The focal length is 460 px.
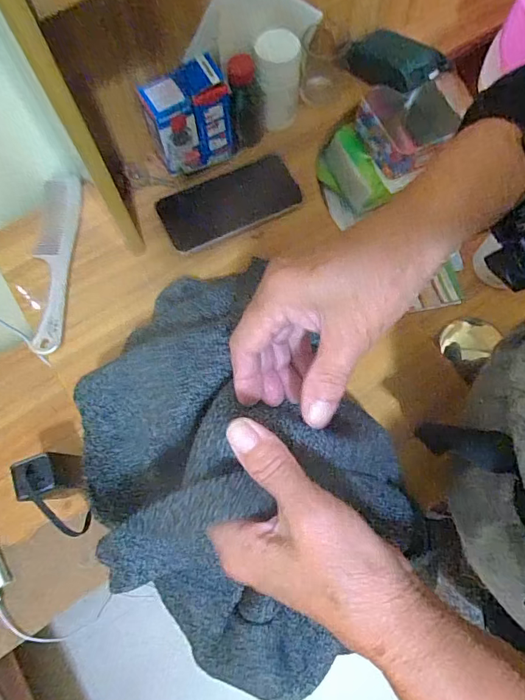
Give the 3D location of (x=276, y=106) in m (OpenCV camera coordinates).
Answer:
(0.017, -0.283, 0.532)

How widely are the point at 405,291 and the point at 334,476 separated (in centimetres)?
12.6

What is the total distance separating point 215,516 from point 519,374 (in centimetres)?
19.9

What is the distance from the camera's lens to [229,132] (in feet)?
1.742

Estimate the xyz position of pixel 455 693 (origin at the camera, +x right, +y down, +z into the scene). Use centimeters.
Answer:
(8.0, 14.2, 19.0)

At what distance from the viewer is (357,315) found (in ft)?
0.786

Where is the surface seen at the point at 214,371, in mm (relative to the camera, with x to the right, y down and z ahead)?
(-33, 15, 315)

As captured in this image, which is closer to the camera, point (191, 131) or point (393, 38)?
point (191, 131)

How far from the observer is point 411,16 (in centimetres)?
61.2

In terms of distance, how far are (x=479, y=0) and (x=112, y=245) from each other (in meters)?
0.605

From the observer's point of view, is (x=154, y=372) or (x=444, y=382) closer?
(x=154, y=372)

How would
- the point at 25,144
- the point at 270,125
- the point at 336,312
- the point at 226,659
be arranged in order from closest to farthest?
the point at 336,312
the point at 226,659
the point at 25,144
the point at 270,125

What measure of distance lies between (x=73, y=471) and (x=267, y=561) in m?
0.520

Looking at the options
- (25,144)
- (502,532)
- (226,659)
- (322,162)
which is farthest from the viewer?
(322,162)

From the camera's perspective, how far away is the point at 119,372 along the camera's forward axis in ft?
1.121

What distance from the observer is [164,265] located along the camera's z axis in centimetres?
51.4

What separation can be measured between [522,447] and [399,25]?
60.7 centimetres

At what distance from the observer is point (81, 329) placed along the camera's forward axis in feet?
1.608

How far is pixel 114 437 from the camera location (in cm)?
35.3

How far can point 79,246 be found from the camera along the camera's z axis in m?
0.519

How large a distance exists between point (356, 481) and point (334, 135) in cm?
46.0

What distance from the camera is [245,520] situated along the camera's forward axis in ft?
0.764

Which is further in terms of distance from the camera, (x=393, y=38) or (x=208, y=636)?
(x=393, y=38)
